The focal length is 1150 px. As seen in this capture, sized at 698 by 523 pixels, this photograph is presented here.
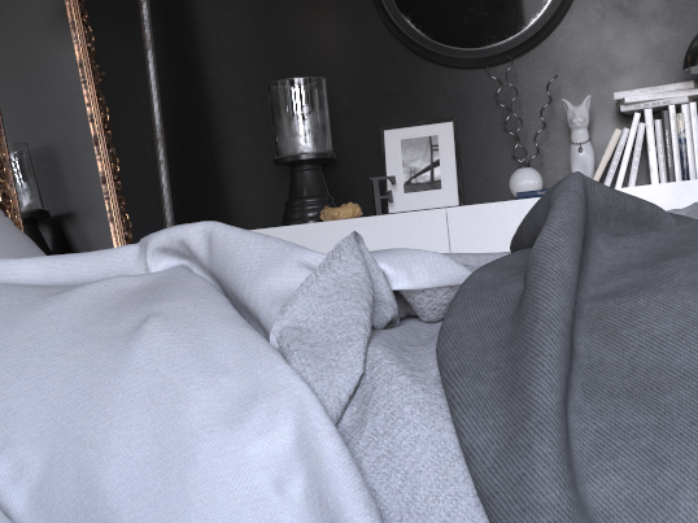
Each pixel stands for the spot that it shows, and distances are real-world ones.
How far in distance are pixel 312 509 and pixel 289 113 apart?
3.86 metres

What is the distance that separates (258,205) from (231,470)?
4.11 metres

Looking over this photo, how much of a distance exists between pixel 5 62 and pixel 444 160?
1.86 metres

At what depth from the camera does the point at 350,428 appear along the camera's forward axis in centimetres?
118

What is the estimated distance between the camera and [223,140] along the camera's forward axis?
5230 millimetres

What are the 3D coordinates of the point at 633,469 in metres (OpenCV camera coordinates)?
(0.25, 0.18, 1.00)

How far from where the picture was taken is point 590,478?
1004 mm

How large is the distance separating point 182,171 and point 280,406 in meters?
4.21

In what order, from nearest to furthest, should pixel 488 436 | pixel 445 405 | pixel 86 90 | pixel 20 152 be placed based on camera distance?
pixel 488 436 < pixel 445 405 < pixel 20 152 < pixel 86 90

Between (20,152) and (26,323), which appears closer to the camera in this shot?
(26,323)

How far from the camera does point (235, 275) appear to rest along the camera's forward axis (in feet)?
4.85

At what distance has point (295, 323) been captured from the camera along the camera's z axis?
1314 millimetres

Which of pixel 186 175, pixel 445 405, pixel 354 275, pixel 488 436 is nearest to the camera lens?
pixel 488 436

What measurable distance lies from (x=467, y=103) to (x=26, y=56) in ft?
6.07

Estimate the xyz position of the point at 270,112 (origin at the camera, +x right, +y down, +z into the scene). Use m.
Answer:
(-0.33, -0.64, 4.94)

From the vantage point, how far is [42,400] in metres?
1.29

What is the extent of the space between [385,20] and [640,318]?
13.2 ft

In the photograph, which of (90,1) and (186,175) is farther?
(186,175)

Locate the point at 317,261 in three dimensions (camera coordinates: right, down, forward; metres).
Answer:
(-0.04, 0.00, 1.43)

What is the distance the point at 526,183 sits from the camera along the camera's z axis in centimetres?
456

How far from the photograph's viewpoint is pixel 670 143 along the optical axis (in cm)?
444

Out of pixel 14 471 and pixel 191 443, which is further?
pixel 14 471

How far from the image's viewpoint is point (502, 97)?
195 inches
